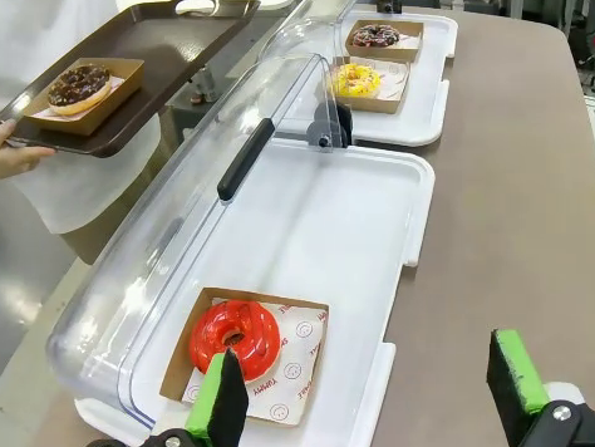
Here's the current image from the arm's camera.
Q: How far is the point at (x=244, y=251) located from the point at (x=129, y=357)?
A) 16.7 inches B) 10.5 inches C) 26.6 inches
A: B
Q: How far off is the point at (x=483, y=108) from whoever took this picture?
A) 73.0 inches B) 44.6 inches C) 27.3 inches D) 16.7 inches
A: C
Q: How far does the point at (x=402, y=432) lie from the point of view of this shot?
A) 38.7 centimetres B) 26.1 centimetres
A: A
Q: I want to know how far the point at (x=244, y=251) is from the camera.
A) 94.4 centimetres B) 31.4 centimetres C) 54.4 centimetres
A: C
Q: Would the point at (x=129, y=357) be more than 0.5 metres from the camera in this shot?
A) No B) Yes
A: A
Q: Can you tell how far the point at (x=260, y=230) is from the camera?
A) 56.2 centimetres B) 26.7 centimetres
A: A
